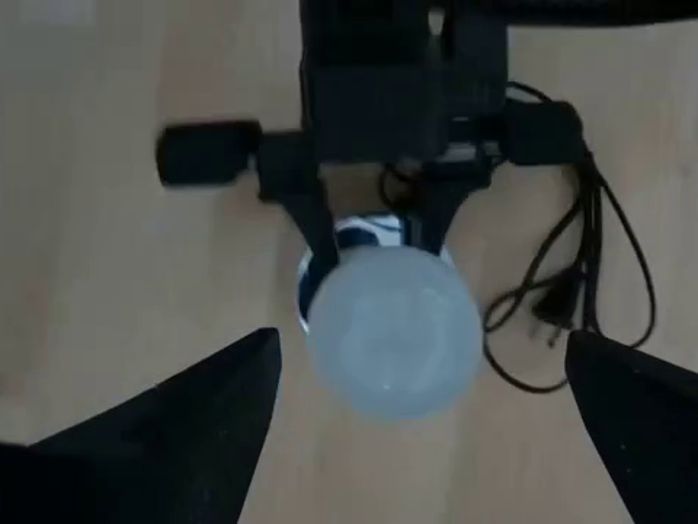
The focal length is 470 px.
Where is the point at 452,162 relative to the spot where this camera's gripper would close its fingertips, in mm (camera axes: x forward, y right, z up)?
(105, 31, 64)

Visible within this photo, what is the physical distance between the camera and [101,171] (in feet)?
0.96

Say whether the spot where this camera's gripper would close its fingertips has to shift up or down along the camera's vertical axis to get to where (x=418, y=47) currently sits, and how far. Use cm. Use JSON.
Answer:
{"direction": "up", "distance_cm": 8.9}

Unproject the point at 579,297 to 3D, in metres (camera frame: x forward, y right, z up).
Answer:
(0.301, 0.152, -0.023)

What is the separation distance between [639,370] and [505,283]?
0.23 meters

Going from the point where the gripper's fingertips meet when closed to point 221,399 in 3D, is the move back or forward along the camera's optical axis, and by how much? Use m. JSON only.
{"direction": "back", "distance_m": 0.031}

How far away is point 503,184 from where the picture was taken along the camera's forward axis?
29.8 centimetres

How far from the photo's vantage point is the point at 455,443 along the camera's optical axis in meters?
0.30

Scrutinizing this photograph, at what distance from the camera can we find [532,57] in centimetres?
29.6

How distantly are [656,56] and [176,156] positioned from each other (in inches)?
12.06

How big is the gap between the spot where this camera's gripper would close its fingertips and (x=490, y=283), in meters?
0.20

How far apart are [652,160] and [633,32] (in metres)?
0.09

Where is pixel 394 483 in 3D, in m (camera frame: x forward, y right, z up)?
(0.302, 0.030, -0.143)

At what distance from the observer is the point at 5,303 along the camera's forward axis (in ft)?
0.96

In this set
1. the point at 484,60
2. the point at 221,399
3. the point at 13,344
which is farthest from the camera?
the point at 13,344

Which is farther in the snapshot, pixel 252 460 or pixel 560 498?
pixel 560 498

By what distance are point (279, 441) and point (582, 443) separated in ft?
0.65

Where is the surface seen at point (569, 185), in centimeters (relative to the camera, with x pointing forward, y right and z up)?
(29.9, 14.4, 5.0)

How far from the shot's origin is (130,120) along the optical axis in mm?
292

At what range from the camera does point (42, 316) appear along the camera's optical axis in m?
0.29

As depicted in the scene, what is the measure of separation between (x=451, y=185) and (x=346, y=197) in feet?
0.30

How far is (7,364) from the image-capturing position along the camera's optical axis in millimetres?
292

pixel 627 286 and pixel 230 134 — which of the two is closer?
pixel 230 134

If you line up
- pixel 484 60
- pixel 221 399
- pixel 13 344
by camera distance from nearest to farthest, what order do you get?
pixel 221 399, pixel 484 60, pixel 13 344

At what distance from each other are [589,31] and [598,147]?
0.08 metres

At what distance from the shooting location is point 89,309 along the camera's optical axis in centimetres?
29.3

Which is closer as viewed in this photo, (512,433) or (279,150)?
(279,150)
